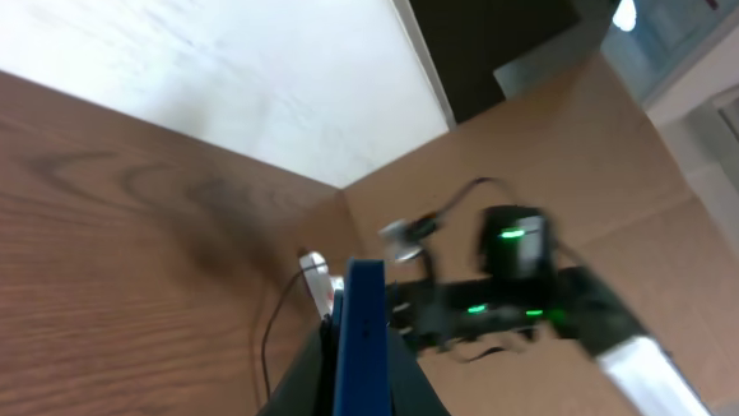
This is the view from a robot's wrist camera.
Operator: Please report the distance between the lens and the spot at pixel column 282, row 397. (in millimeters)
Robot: 63 mm.
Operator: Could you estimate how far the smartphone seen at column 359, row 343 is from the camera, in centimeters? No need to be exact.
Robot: 7 cm.
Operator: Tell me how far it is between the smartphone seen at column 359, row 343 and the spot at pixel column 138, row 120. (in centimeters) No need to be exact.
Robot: 57 cm.
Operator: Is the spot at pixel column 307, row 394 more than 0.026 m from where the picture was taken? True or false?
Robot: True.
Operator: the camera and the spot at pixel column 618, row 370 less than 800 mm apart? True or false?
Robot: True.
